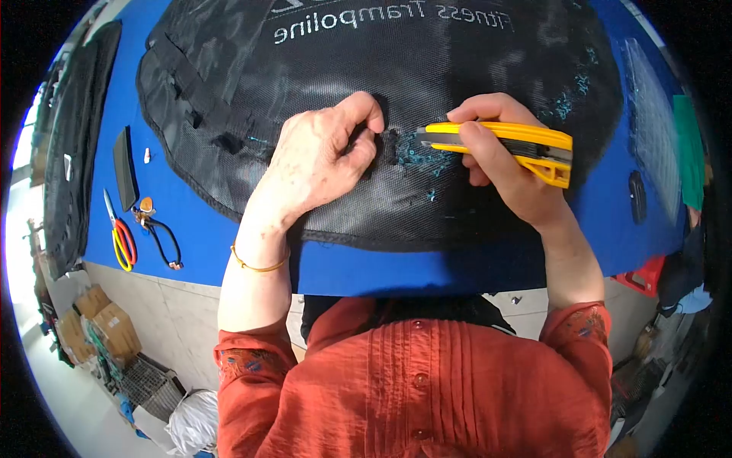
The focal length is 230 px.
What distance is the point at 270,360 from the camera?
22.8 cm

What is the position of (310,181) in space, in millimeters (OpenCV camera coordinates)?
(-41, -45, 176)

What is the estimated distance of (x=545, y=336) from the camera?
0.224 metres

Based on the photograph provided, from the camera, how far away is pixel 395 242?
0.859ft

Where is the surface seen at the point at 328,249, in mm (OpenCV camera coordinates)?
(-41, 13, 278)

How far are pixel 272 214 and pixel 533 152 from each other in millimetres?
208

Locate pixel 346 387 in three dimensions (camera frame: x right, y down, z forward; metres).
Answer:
(-0.015, 0.132, 0.178)

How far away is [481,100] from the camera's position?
0.135 meters

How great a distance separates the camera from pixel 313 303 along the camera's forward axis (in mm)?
447

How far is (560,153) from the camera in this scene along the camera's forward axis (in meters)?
0.109

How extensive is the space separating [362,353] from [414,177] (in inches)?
7.28

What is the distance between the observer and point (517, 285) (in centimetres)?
28.7

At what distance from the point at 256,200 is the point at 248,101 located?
0.138m

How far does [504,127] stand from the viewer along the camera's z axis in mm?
131

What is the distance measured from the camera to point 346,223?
0.258 meters

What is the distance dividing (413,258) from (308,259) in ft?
0.421

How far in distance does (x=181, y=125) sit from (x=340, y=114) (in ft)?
0.809
